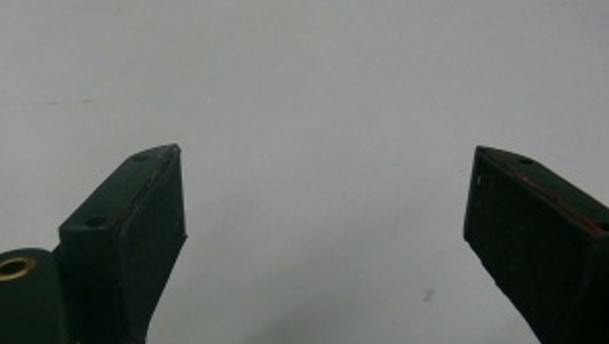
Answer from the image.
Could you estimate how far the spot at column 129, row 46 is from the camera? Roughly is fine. 0.21 meters
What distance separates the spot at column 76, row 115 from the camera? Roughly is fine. 0.18 meters
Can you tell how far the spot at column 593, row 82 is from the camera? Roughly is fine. 0.22 meters
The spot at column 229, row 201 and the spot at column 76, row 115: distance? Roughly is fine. 0.08 meters
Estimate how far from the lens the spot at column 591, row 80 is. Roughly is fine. 0.22 meters
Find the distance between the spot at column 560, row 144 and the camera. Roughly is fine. 0.19 meters
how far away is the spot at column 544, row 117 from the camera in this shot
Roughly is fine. 0.20 meters
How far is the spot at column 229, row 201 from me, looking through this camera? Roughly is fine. 0.16 meters
